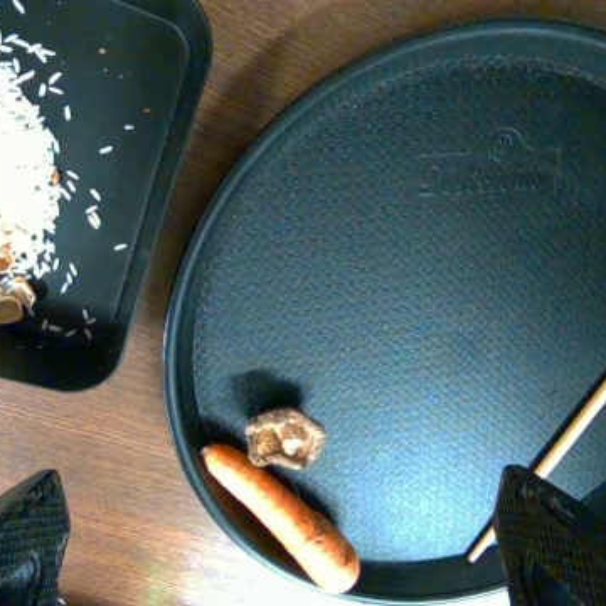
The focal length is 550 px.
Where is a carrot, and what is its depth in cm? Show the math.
Pixel: (308, 536)
Edges: (267, 527), (297, 498)
Size in pixels = sqrt((297 - 267)^2 + (527 - 498)^2) = 42 px
Actual size: about 2.5 cm
Depth = focal length * actual size / size in pixels = 550 * 2.5 / 42 = 32.7 cm
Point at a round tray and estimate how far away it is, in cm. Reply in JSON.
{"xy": [462, 221], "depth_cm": 30.6}
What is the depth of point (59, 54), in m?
0.248
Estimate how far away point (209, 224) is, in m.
0.271
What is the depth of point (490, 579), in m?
0.383
